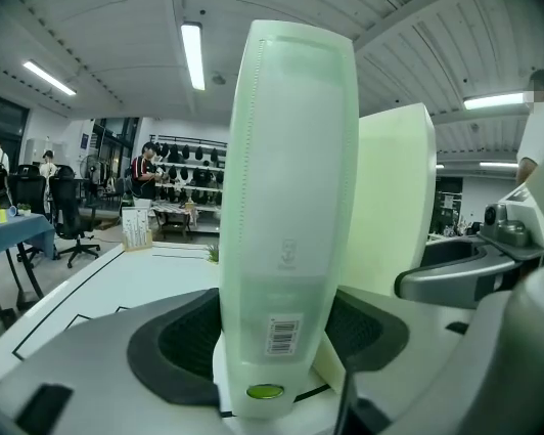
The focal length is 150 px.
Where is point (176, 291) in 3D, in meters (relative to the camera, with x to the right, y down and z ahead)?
(-0.209, 0.163, 0.289)

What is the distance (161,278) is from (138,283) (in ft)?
0.179

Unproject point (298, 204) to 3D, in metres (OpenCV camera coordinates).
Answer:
(0.010, -0.005, 0.060)

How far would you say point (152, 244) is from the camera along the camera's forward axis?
48.4 cm

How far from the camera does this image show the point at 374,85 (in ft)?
5.302

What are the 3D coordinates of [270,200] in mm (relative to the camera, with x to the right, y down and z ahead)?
(-1, -7, 60)

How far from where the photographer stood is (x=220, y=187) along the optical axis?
299.6 cm

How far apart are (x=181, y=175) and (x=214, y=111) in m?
1.799

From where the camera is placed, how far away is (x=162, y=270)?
34.9cm

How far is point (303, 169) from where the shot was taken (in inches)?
2.30

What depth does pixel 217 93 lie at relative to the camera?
239.3 cm

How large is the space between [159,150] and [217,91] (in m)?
1.576

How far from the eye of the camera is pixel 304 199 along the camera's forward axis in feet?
0.197

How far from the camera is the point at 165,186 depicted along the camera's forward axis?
2.550 m

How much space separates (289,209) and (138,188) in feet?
9.210

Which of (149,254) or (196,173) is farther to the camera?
(196,173)

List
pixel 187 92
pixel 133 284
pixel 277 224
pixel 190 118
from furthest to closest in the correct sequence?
pixel 190 118 > pixel 187 92 > pixel 133 284 > pixel 277 224

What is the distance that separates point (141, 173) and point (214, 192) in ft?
4.629

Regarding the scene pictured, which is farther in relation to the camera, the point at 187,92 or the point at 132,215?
the point at 187,92

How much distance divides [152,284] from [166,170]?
10.009 ft

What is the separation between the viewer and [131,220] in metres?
0.413

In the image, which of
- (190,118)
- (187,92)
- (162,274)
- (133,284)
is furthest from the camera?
(190,118)

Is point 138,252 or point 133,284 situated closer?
point 133,284
